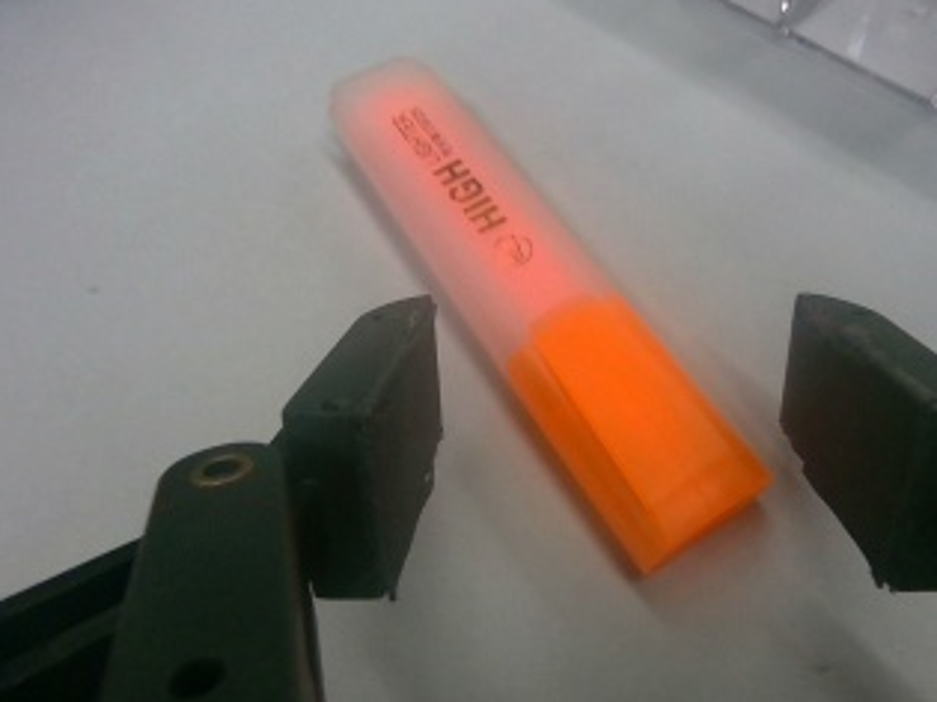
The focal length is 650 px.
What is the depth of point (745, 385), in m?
0.115
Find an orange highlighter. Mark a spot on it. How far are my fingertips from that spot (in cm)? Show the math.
Where the fingertips would meet: at (618, 385), depth ≈ 11.2 cm
Orange highlighter: at (667, 471), depth ≈ 9.5 cm
Forward = object depth − fingertip depth = 9.5 − 11.2 = -1.7 cm
Right of the fingertips ≈ 0.6 cm
Down from the fingertips ≈ 1.2 cm
Total distance = √(forward² + right² + down²) = √((-1.7)² + 0.6² + 1.2²) = 2.2 cm
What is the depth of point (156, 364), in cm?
12.3
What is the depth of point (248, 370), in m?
0.121
